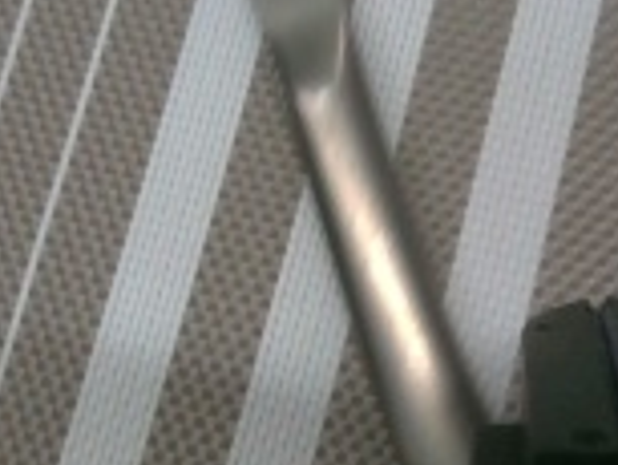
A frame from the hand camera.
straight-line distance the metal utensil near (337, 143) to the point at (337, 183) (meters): 0.006
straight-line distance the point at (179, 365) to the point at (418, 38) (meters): 0.054
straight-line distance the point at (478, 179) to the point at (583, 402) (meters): 0.046
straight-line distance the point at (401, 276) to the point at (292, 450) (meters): 0.027
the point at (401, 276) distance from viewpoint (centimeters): 11.3
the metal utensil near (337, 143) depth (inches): 4.7
